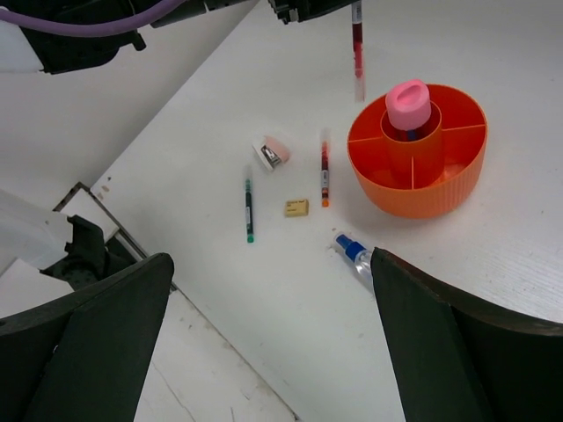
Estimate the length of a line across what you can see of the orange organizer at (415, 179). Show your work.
Physical size ≈ 14.3 cm
Edge pixels: (355, 170), (485, 136)
Apparent size = √((485 − 355)² + (170 − 136)²) = 134 px
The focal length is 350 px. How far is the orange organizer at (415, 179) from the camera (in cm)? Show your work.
Depth = focal length × physical size / apparent size = 350 × 14.3 / 134 = 37.4 cm
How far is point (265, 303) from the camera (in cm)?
46.6
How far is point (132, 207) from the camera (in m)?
0.666
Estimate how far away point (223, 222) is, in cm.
55.9
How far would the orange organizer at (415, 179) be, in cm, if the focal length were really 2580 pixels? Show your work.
Depth = focal length × physical size / apparent size = 2580 × 14.3 / 134 = 275.3 cm
